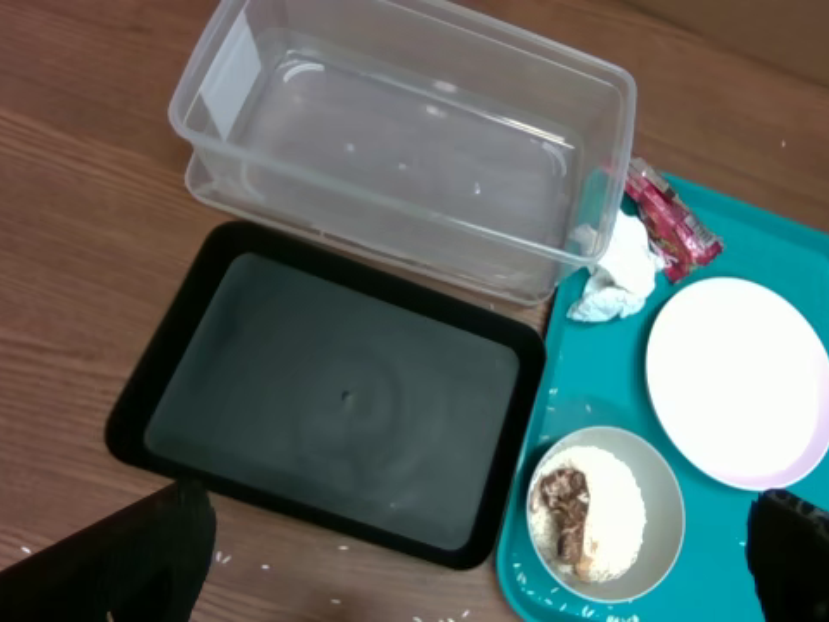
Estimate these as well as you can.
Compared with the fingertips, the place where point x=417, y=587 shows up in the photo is lower.
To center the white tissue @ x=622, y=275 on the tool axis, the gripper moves 4.6 inches right and 4.3 inches down.
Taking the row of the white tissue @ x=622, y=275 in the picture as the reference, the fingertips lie below it.
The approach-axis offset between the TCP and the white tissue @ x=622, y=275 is 14.6 inches.
